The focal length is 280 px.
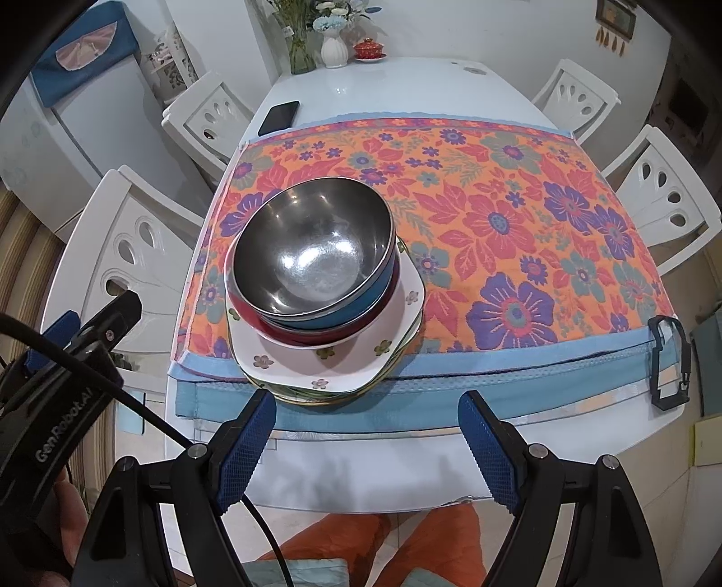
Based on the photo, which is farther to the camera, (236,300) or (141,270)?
(141,270)

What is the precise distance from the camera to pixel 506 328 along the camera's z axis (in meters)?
0.27

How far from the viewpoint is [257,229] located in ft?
0.66

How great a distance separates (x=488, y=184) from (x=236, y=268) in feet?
1.20

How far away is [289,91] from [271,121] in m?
0.24

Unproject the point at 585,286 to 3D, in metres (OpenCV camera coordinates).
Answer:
(0.290, -0.046, 0.278)

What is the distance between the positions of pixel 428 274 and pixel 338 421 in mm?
184

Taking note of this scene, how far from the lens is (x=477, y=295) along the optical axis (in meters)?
0.29

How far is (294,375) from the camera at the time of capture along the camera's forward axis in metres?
0.23

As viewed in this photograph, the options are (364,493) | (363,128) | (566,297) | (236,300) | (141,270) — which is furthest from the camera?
(363,128)

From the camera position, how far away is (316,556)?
31.5cm

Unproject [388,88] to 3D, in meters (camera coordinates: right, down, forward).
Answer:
(0.066, -0.605, 0.536)

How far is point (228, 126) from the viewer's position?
55.7 cm

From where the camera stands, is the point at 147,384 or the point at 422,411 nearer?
the point at 422,411

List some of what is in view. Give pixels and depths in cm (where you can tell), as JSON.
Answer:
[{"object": "white table", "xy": [406, 81]}, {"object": "blue bowl", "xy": [361, 300], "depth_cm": 17.0}, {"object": "red lidded cup", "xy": [369, 48]}, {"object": "floral cloth", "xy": [497, 217], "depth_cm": 32.8}, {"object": "black clip", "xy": [668, 361]}, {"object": "red bowl", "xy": [293, 337], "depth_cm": 18.5}]

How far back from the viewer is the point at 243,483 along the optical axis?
0.08 metres

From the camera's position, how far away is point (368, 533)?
18.32 inches

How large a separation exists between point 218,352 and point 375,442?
0.20 metres
